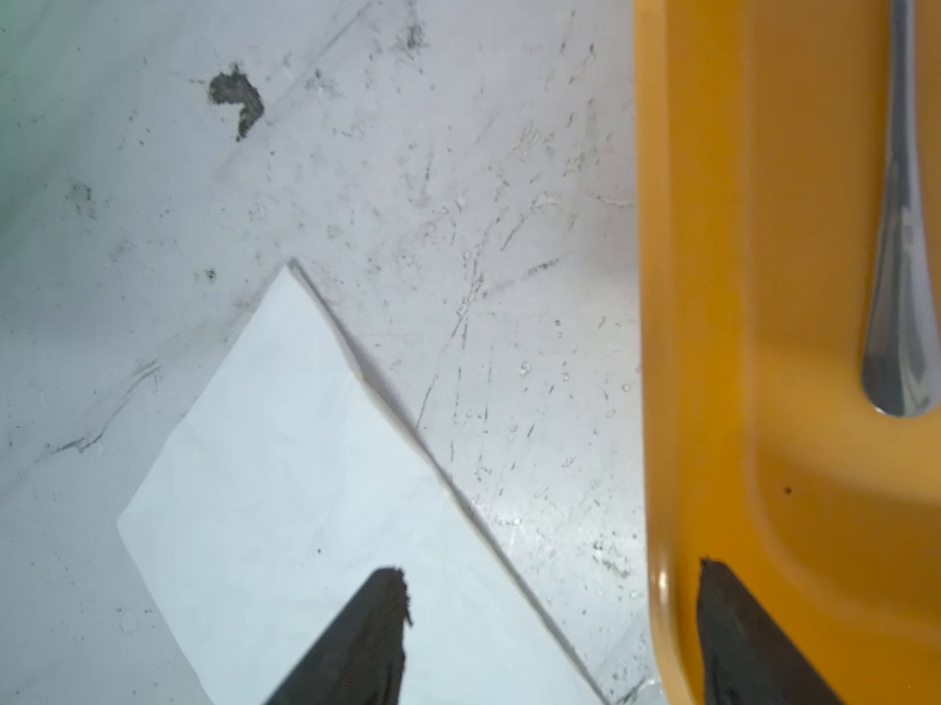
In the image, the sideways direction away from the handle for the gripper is left.
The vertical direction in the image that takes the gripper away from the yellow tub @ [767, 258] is down.
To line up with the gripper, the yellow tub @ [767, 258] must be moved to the left in this image.
